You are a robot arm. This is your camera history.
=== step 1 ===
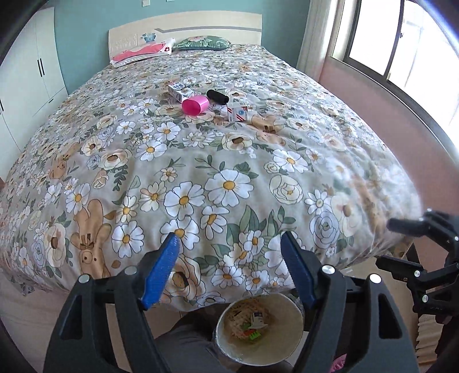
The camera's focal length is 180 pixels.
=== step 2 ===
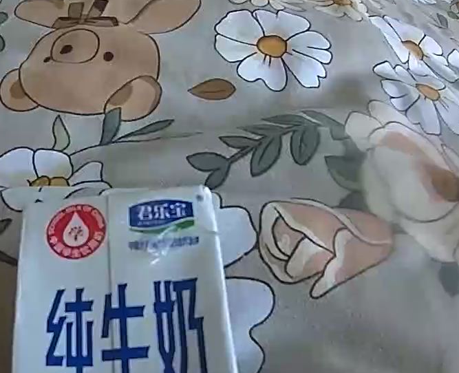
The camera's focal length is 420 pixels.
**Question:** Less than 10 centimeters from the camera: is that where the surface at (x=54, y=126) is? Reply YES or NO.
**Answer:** NO

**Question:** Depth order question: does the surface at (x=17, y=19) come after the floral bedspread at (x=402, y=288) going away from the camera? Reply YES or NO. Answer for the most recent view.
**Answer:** YES

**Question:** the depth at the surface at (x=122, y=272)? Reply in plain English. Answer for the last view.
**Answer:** It's 8.9 centimeters away.

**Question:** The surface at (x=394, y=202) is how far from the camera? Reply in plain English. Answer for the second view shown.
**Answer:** Maybe 16.4 centimeters.

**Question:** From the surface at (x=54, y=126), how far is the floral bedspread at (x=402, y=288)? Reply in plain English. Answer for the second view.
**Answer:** About 14.7 centimeters apart.

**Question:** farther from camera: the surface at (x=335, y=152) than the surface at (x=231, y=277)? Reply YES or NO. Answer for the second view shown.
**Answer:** YES

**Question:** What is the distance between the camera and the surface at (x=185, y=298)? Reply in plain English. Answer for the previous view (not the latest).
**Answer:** That's 25.1 centimeters.

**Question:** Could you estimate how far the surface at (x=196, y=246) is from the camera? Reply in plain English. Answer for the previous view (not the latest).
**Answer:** About 25.6 centimeters.

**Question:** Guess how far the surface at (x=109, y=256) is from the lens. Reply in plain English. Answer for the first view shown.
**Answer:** 22.9 centimeters or so.

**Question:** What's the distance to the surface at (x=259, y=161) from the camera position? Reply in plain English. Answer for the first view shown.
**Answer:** About 35.7 centimeters from the camera.

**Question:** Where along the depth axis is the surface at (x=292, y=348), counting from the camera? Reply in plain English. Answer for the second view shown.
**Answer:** Close to 11.8 centimeters.

